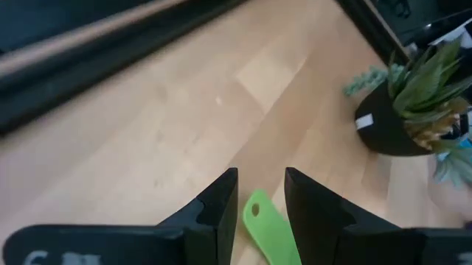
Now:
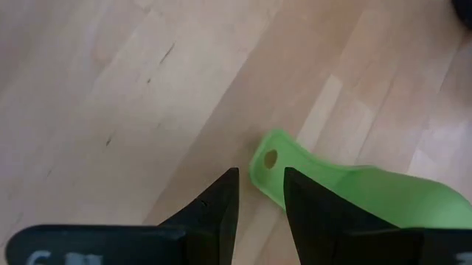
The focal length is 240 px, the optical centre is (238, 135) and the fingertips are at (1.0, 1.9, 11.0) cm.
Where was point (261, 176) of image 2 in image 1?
[249, 221]
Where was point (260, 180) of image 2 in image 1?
[249, 223]
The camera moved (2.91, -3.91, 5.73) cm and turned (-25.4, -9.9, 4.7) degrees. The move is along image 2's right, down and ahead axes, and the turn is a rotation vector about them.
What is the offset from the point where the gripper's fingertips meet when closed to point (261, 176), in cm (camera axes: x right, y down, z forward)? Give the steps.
Same point in image 1: (249, 221)
Lens distortion: small
Corrected for the turn = (249, 221) rotated by (25.4, 9.9, -4.7) degrees = (293, 109)
Disparity in y = 109 - 176 = -67 px
Pixels from centre = 109 - 135 = -26 px
Depth = (focal length * move down - pixels from centre * move ahead) / disparity = (240 * (-3.91) - (-26) * 5.73) / (-67) = (-938.4 - (-148.98)) / (-67) = -789.42 / (-67) = 11.8 cm
Right of the camera = (x - centre x) * depth / focal length = (261 - 238) * 11.8 / 240 = 1.1 cm
Down from the camera = (y - centre y) * depth / focal length = (176 - 135) * 11.8 / 240 = 2.0 cm
Offset = (right, down, depth) - fingertips = (1.1, 2.0, 11.8) - (1.0, 1.9, 11.0) = (0.1, 0.1, 0.8) cm
Between the fingers? maybe
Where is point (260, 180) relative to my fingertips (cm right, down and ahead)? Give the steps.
Same point in image 1: (249, 223)
Lens distortion: small
Corrected for the turn = (249, 223) rotated by (25.4, 9.9, -4.7) degrees = (293, 111)
Disparity in y = 111 - 180 = -69 px
Pixels from centre = 111 - 135 = -24 px
Depth = (focal length * move down - pixels from centre * move ahead) / disparity = (240 * (-3.91) - (-24) * 5.73) / (-69) = (-938.4 - (-137.52)) / (-69) = -800.88 / (-69) = 11.6 cm
Right of the camera = (x - centre x) * depth / focal length = (260 - 238) * 11.6 / 240 = 1.1 cm
Down from the camera = (y - centre y) * depth / focal length = (180 - 135) * 11.6 / 240 = 2.2 cm
Offset = (right, down, depth) - fingertips = (1.1, 2.2, 11.6) - (1.0, 1.9, 11.0) = (0.1, 0.3, 0.6) cm
Between the fingers? maybe
